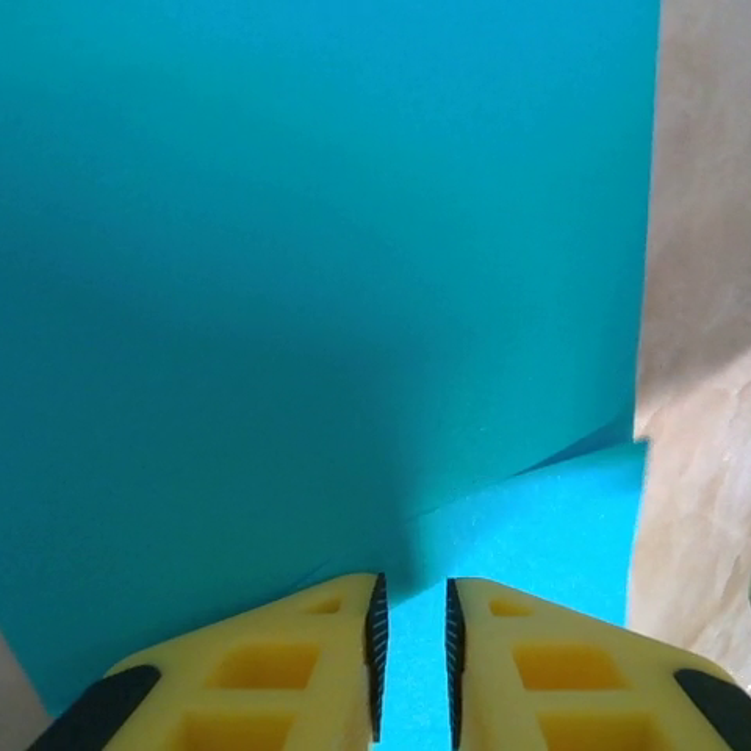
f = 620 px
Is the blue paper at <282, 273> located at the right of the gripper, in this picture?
No.
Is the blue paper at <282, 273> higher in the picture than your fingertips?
Yes.
